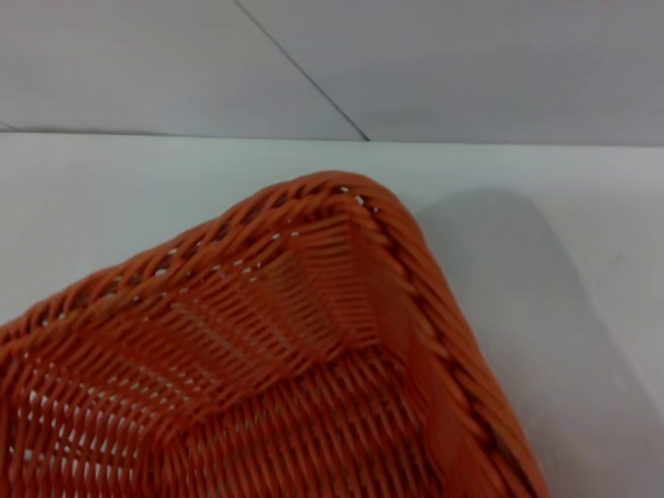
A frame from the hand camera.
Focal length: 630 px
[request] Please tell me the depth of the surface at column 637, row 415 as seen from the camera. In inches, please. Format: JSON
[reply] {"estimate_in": 9.1}
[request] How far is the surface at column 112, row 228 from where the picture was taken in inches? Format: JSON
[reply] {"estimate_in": 17.0}
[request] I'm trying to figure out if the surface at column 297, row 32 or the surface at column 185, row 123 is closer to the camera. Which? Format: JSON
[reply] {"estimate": "surface at column 297, row 32"}
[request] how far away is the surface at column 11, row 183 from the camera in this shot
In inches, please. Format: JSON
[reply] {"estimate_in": 20.4}
